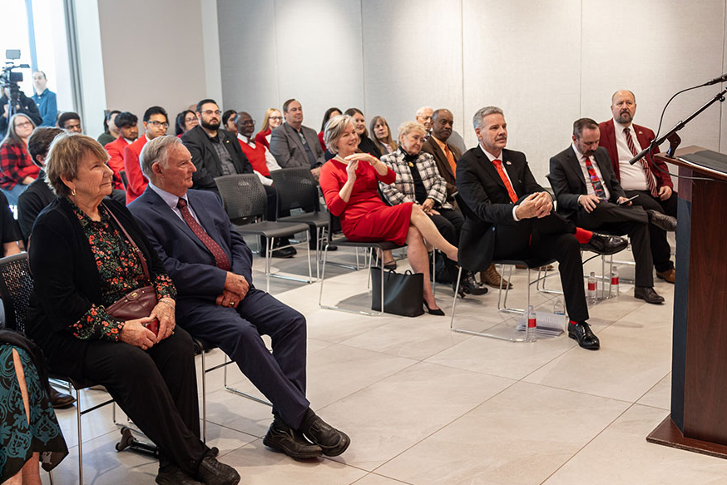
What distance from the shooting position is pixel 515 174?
5.18 m

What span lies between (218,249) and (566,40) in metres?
5.32

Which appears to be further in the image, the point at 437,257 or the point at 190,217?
the point at 437,257

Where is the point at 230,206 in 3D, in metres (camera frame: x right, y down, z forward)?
(-1.02, -0.28, 6.33)

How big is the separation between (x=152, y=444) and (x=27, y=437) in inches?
36.1

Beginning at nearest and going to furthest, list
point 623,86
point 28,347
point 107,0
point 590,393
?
point 28,347 < point 590,393 < point 623,86 < point 107,0

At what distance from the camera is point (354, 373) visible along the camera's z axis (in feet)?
14.2

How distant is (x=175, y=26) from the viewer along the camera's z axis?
10471mm

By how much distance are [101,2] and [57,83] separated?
1.13m

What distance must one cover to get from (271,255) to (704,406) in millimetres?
5125

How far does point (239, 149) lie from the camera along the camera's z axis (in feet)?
25.9

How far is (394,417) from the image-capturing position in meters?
3.69

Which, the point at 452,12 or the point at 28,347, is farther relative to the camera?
the point at 452,12

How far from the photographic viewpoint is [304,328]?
349 centimetres

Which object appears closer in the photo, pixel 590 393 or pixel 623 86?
pixel 590 393

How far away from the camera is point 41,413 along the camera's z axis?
270cm

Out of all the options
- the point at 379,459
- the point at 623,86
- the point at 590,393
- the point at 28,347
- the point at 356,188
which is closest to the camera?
the point at 28,347

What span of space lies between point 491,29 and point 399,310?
159 inches

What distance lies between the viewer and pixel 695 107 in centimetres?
718

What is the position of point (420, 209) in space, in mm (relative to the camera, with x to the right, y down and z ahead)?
(402, -234, 5697)

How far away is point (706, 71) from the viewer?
23.3 ft

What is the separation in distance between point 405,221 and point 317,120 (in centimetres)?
473

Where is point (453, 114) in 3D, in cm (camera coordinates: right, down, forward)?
(98, -139, 877)
